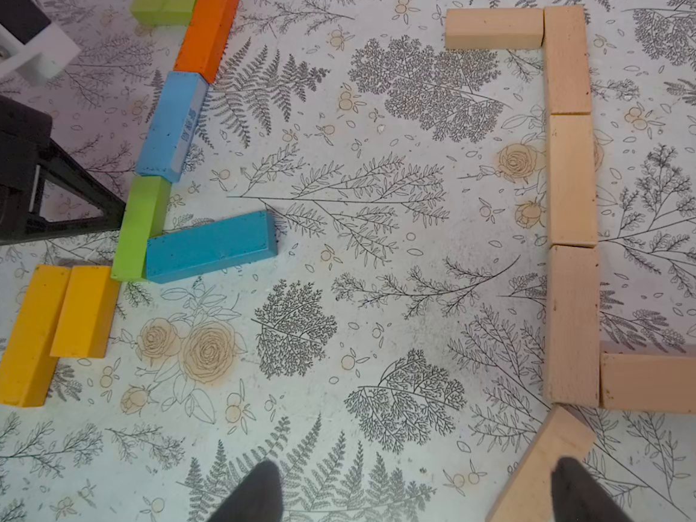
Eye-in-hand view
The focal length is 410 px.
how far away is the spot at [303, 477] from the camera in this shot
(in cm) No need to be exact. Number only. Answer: 26
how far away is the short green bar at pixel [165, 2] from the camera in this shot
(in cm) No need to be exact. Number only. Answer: 39
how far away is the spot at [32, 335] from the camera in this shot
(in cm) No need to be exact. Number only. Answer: 32
